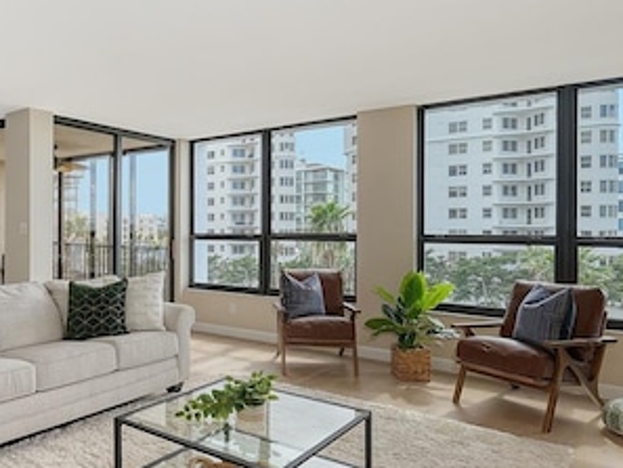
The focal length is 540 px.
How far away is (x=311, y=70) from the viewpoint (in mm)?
4002

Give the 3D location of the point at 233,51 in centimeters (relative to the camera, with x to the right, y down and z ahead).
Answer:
(-52, -119, 348)

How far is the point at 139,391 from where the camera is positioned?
11.6ft

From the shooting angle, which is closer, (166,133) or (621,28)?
(621,28)

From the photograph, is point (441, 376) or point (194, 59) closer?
point (194, 59)

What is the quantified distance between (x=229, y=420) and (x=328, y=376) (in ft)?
7.56

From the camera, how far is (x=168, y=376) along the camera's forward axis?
380 centimetres

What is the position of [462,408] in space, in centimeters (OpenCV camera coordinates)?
(98, 120, 412)

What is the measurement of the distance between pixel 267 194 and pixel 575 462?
391 centimetres

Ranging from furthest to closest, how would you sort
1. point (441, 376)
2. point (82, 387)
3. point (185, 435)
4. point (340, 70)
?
point (441, 376)
point (340, 70)
point (82, 387)
point (185, 435)

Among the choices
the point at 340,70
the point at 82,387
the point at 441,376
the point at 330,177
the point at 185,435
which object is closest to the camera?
the point at 185,435

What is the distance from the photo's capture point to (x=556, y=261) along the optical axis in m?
4.90

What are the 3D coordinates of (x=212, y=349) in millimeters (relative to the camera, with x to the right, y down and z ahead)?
(-1046, 1183, 5519)

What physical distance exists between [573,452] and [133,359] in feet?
8.57

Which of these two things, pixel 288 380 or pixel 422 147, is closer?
pixel 288 380

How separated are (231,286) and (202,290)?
0.38m

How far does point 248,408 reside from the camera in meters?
2.41

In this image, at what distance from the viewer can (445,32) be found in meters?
3.39

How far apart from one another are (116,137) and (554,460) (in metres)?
4.90

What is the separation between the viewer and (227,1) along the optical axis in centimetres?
270

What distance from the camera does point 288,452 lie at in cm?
222

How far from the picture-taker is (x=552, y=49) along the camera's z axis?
386 cm

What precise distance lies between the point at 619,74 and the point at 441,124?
4.35 feet
